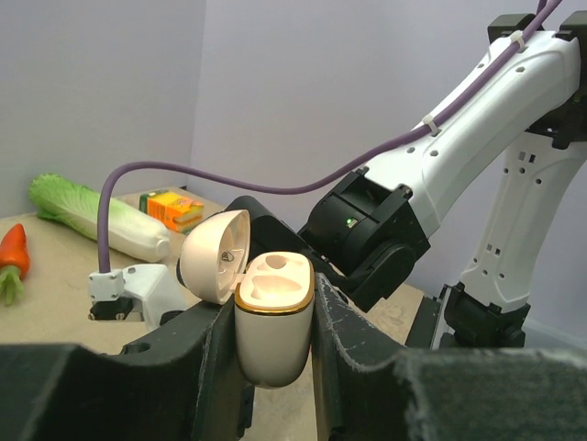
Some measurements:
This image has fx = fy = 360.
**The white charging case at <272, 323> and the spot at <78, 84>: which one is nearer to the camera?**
Closer: the white charging case at <272, 323>

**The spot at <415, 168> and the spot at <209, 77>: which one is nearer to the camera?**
Closer: the spot at <415, 168>

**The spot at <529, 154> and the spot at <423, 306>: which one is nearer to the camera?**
Closer: the spot at <529, 154>

